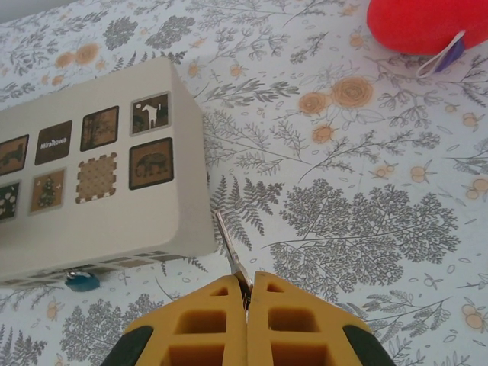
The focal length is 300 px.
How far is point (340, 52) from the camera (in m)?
0.33
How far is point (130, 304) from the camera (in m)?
0.29
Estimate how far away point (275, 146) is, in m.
0.31
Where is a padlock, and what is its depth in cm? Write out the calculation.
Location: (81, 280)
Endpoints: (65, 281), (99, 281)
Span in the image = 99 - 65 = 34 px
True span ~ 3.0 cm
Depth = focal length * true span / span in the image = 300 * 3.0 / 34 = 26.5 cm
